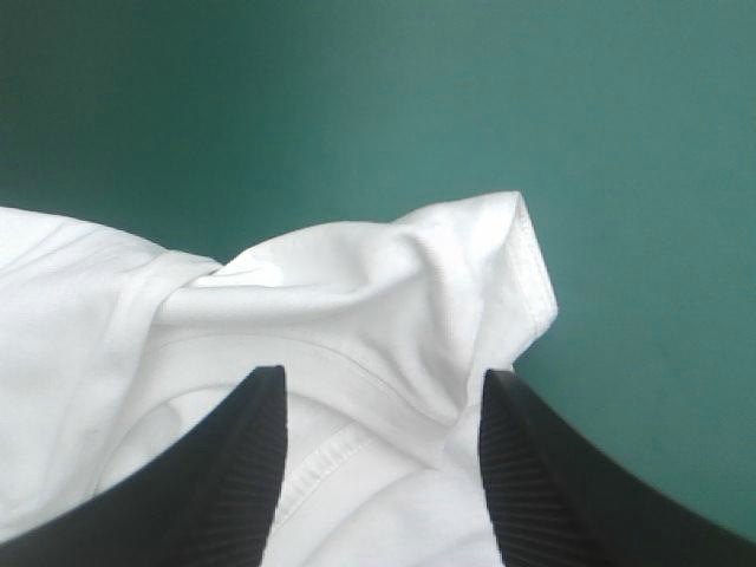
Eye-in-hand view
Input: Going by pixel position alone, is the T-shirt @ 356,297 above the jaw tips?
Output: yes
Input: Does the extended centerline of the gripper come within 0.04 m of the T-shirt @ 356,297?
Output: yes
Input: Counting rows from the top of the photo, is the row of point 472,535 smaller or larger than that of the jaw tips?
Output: larger
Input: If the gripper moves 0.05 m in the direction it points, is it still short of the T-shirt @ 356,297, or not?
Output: yes
